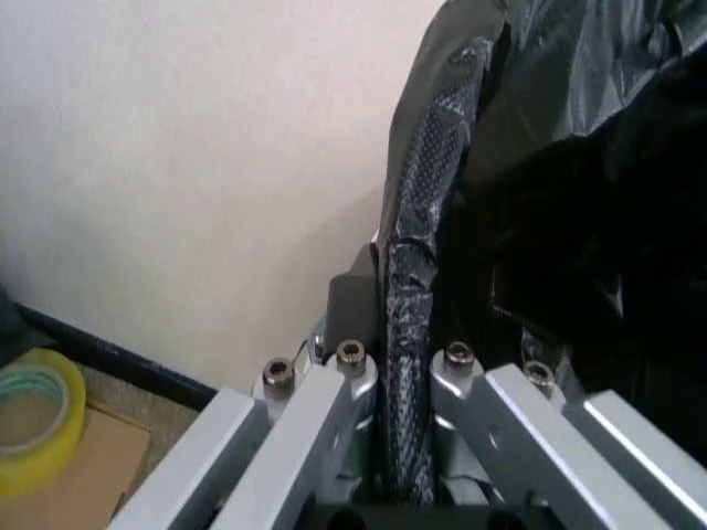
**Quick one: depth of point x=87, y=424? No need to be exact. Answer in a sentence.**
The distance between the lens and point x=87, y=424 is 46cm.

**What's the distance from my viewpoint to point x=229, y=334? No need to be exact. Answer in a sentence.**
The distance from the camera to point x=229, y=334 is 51cm.

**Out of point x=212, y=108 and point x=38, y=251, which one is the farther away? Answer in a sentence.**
Ranking point x=212, y=108 and point x=38, y=251 by depth, the farther comes out as point x=38, y=251.

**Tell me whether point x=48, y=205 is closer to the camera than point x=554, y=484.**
no

